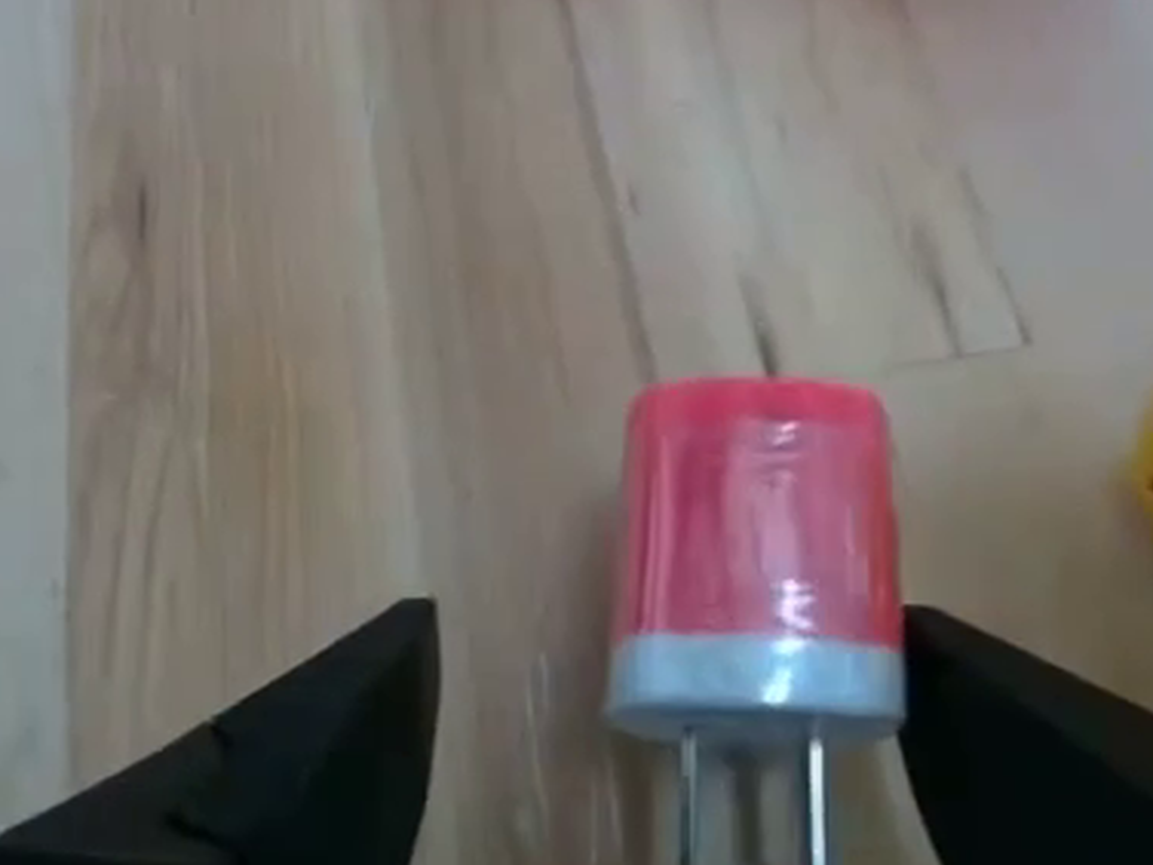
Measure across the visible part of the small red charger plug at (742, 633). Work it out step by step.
Physical size ≈ 2.7 cm
Endpoints: (616, 625), (900, 645)
Size in the image = √((900 − 616)² + (645 − 625)²) = 285 px
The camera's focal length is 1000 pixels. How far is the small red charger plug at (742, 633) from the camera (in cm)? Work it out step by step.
Depth = focal length × physical size / size in the image = 1000 × 2.7 / 285 = 9.5 cm
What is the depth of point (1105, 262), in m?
0.14
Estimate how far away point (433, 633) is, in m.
0.10
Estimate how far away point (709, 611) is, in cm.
9.5
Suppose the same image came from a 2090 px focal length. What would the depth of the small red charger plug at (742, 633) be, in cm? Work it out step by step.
Depth = focal length × physical size / size in the image = 2090 × 2.7 / 285 = 19.8 cm
